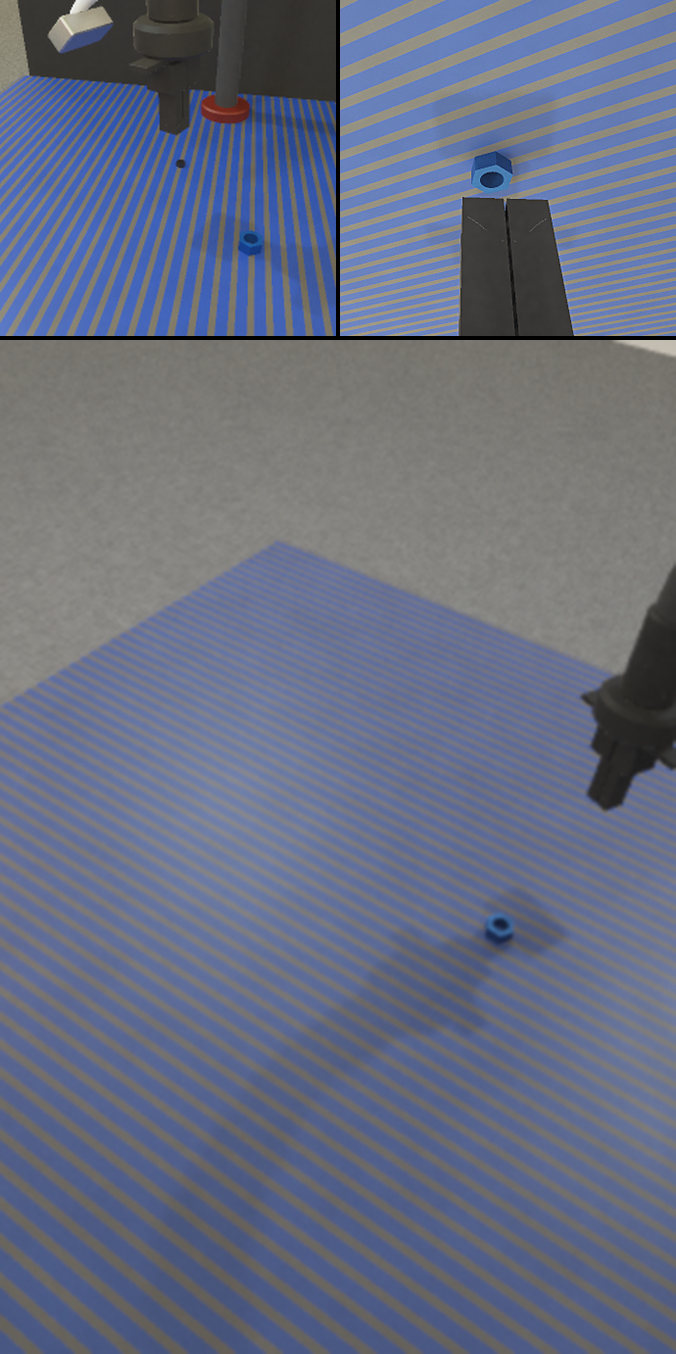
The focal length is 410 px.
Judging from the image, how far is the surface at (527, 146) from the nut near (491, 179)? -> Roughly 3.6 centimetres in a straight line.
What is the depth value of the nut near (491, 179)? -> About 29.3 centimetres.
Tell me the distance from the camera to the surface at (586, 129). -> About 27.5 centimetres.
How far does the surface at (371, 5) sit from the surface at (586, 129)? -> 15.2 centimetres or so.
